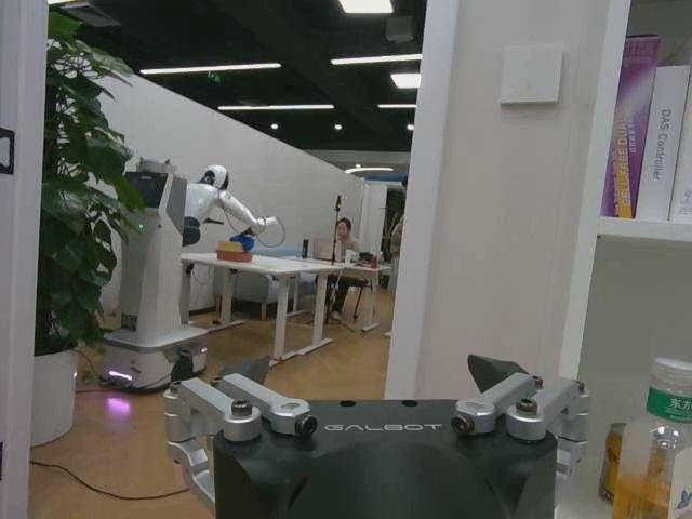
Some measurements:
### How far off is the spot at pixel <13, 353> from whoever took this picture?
roughly 4 ft

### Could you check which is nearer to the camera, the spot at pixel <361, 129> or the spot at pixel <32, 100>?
the spot at pixel <32, 100>

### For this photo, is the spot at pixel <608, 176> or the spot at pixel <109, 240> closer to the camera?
the spot at pixel <608, 176>

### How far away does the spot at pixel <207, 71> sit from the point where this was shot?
roughly 23 ft

